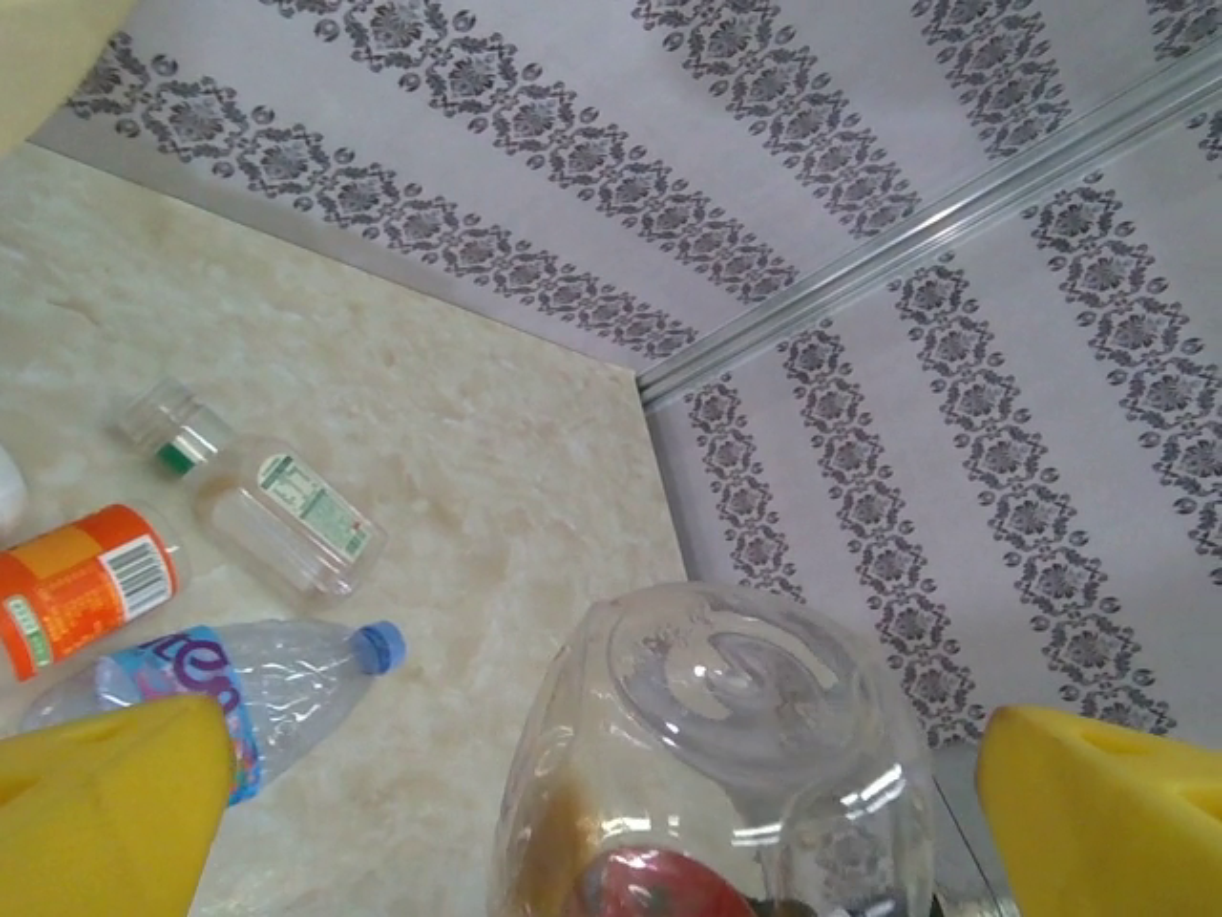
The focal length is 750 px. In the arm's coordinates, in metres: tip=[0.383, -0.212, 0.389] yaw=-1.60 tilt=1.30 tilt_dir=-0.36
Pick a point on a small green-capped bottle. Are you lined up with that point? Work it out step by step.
Small green-capped bottle: pixel (249, 501)
Spot straight below the gripper: left of the picture
Gap right in the picture ~ 0.056 m
Gap up in the picture ~ 0.217 m
Picture right, in the arm's axes = (cos(yaw), sin(yaw)) = (cos(-1.60), sin(-1.60)) = (-0.029, -1.000)
Picture up, in the arm's axes = (-sin(yaw), cos(yaw)) = (1.000, -0.029)
Move = gap right * picture right + gap up * picture up = 0.056 * (-0.029, -1.000) + 0.217 * (1.000, -0.029) = (0.215, -0.062) m
Goal = tip + move = (0.383, -0.212) + (0.215, -0.062) = (0.598, -0.274) m
Length of the move = sqrt(0.215**2 + (-0.062)**2) = 0.224 m
Lined up (within 0.02 m)? 0.224 >= 0.02, so no
